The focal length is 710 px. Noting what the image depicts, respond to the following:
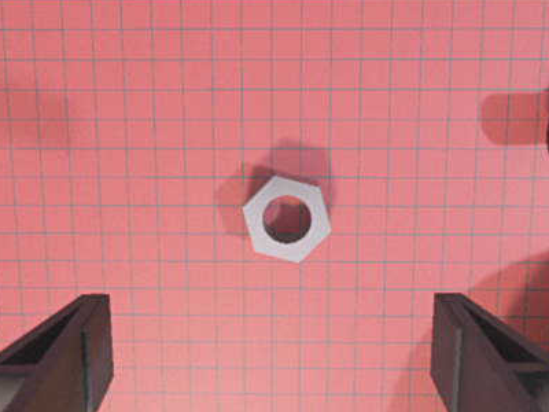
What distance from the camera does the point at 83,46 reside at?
235 mm

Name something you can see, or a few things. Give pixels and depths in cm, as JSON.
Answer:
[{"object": "nut", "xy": [275, 239], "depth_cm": 23.4}]

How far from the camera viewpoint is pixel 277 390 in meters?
0.257

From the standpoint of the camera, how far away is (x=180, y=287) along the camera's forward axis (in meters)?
0.250

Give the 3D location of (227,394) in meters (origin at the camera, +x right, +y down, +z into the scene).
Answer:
(-0.017, 0.068, 0.258)

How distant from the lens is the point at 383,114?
0.778ft

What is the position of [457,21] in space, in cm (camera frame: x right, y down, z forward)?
(5.9, -6.0, 23.1)

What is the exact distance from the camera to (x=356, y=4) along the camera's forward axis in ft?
0.756

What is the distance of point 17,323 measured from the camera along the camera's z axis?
25.4 centimetres

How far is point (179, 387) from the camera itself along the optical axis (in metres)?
0.258

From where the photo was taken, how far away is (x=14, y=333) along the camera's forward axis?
255 millimetres
